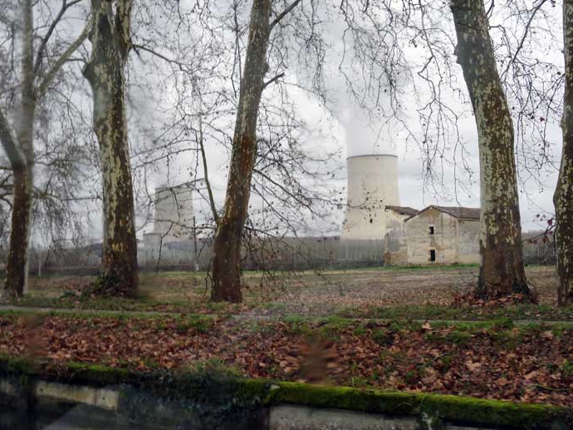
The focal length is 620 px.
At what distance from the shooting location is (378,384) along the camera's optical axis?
18.6ft

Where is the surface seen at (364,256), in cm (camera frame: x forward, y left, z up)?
(4154, -517, -277)

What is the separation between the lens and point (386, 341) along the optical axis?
6614 millimetres

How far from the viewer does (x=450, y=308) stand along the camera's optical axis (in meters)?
8.86

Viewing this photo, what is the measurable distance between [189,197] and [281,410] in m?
8.17

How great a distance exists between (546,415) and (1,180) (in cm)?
1917

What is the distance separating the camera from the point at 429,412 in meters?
4.95

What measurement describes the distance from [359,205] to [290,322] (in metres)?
5.10

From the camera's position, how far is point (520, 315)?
300 inches

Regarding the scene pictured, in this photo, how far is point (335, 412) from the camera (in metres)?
5.34

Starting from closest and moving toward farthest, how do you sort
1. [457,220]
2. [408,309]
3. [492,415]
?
[492,415] → [408,309] → [457,220]

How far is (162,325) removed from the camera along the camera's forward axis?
8.11 m

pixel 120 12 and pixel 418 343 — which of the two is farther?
pixel 120 12

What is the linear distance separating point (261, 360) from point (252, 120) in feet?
19.3

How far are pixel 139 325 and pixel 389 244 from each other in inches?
1451

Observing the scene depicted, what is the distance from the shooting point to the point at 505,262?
32.1 ft

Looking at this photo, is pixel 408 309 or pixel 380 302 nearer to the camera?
pixel 408 309

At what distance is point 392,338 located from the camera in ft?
21.7

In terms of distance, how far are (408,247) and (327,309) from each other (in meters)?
36.2

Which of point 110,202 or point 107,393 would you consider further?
point 110,202

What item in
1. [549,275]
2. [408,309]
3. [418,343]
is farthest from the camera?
[549,275]

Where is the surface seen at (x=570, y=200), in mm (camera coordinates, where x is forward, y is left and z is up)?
(8667, -3937, 196)

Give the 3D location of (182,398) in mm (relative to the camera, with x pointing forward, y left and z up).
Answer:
(6061, 1014, -1786)
